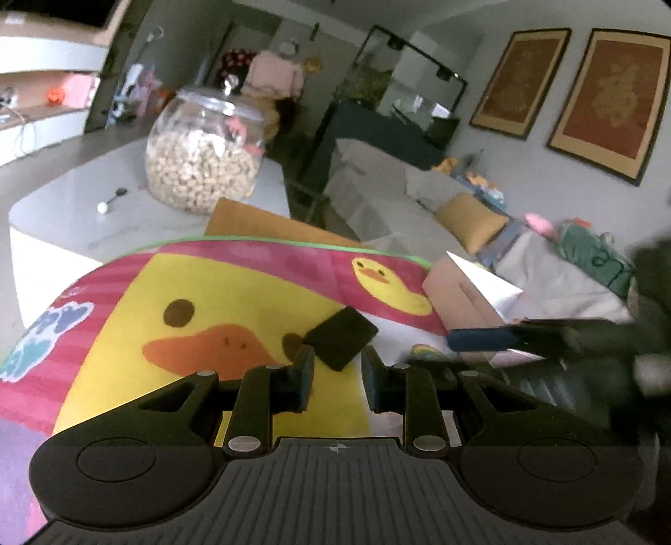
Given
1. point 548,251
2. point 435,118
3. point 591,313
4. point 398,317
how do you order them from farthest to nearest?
point 435,118
point 548,251
point 591,313
point 398,317

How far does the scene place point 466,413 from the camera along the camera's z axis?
0.080 meters

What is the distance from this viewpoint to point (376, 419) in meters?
0.203

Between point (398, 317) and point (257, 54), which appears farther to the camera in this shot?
point (257, 54)

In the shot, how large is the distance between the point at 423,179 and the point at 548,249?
1.170 meters

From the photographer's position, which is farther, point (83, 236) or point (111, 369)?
point (83, 236)

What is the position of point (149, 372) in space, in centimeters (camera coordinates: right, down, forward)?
(-10.7, 5.4, 15.0)

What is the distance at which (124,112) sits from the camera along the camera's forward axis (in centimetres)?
234.3

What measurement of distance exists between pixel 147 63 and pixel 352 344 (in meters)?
3.702

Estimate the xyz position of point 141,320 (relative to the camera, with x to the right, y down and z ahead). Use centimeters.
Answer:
(-13.1, 2.9, 18.0)

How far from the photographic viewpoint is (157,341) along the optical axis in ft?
0.560

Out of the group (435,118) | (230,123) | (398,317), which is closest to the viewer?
(398,317)

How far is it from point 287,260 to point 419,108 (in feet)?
8.593

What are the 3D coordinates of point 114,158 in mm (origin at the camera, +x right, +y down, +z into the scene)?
(-609, -327, 653)

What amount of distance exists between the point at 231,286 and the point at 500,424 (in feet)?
0.757

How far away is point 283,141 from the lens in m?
3.580

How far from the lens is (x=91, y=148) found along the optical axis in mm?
1601

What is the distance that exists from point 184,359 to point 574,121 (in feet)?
6.686

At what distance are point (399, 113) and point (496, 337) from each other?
8.287 ft

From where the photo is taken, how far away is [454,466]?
0.170ft

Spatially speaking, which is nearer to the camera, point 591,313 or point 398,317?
point 398,317

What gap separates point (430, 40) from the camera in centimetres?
289.6

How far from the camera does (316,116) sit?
367.3 centimetres
